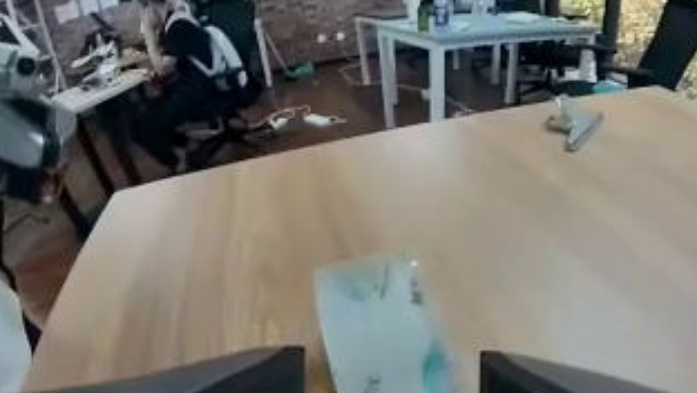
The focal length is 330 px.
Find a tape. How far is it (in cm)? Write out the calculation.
Location: (387, 360)
Edges: (331, 375), (443, 341)
Span in pixels = sqrt((443 - 331)**2 + (375 - 341)**2) = 117 px
Actual span ~ 5.0 cm
Distance = focal length * actual span / span in pixels = 330 * 5.0 / 117 = 14.1 cm
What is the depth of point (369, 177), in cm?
42.5
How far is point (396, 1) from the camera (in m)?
4.050
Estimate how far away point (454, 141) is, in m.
0.497
